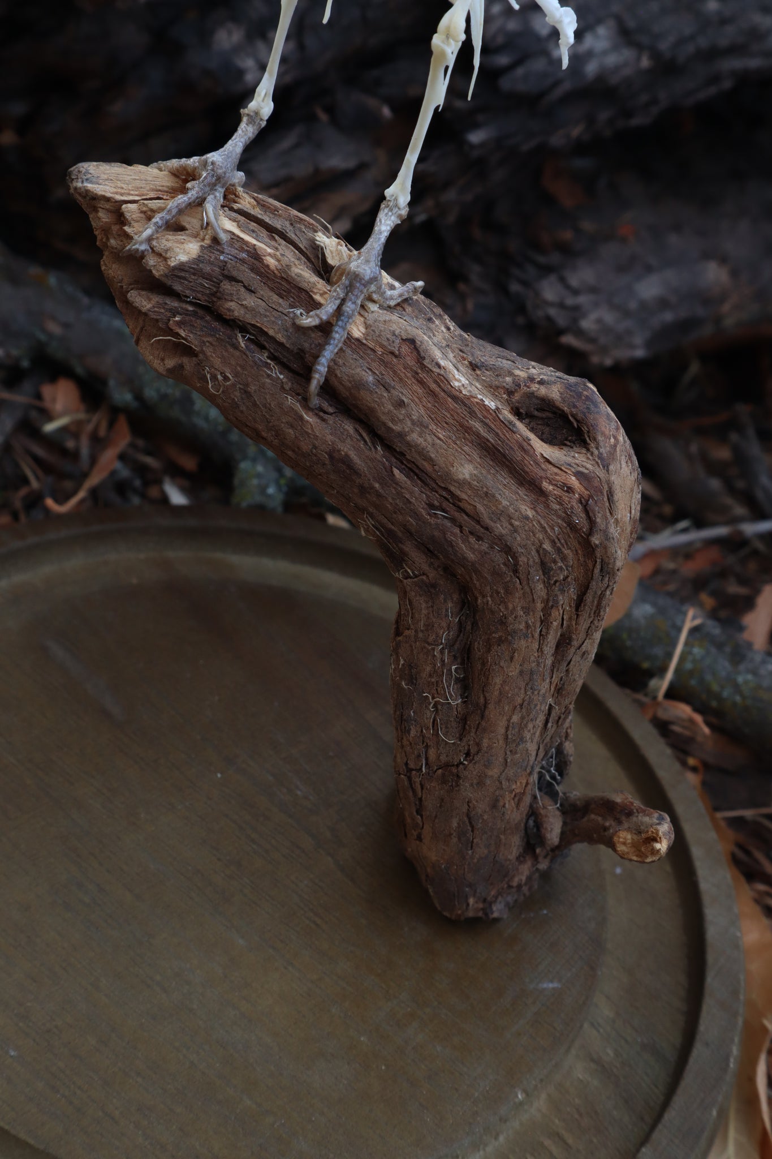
[request] Please tell me whether the skeletal bird foot at (354, 292) or the brown dead leaf at (97, 467) is farther from the camera.
[reply] the brown dead leaf
[request] From where this photo was taken, how far away is the surface at (313, 853) in meters?
[reply] approximately 0.331 m
[request] quick q: the surface at (348, 5) farther from cam than the surface at (517, 799)?
[reply] yep
[request] Is the thin twig at (677, 652) nearer to the point the photo was taken from than the surface at (459, 292)?
[reply] yep
